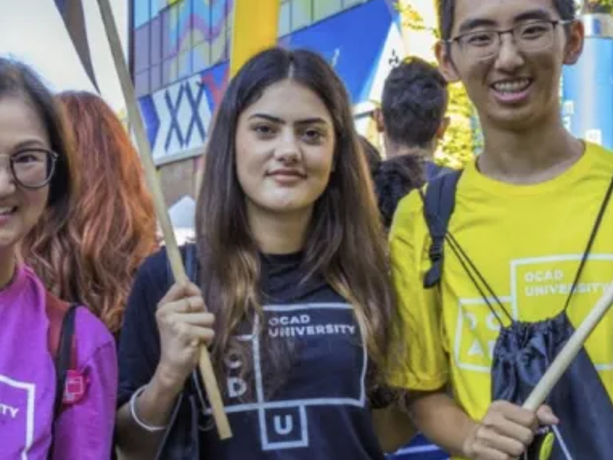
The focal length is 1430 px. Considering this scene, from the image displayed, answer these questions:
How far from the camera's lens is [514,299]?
2.34m

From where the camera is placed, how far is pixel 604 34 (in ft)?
25.7

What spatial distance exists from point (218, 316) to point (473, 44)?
639mm

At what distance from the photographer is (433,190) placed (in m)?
2.49

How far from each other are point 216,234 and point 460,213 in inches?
17.6

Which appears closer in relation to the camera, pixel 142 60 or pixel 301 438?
pixel 301 438

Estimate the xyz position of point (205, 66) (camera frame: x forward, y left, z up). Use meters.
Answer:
(30.45, 2.16, 3.47)

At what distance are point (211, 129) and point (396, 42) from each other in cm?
1946

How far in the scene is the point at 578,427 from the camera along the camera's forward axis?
2210 millimetres

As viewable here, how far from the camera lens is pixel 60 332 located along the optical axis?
2259 mm

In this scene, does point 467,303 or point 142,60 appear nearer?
point 467,303

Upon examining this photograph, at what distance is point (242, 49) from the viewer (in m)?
3.88

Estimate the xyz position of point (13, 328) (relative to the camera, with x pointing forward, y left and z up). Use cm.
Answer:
(222, 46, -15)

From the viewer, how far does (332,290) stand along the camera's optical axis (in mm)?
2545

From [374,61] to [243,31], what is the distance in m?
18.7

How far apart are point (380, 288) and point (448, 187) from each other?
212 millimetres

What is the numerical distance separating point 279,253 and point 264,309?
151mm

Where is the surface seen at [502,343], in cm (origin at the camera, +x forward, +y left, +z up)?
(226, -31, -18)

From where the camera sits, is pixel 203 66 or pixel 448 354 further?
pixel 203 66

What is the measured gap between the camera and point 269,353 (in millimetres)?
2447

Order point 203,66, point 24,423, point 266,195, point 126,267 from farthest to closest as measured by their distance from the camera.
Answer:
point 203,66 > point 126,267 > point 266,195 > point 24,423

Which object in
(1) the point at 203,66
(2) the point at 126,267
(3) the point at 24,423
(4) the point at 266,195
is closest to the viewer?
(3) the point at 24,423

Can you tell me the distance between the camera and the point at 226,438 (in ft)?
7.76
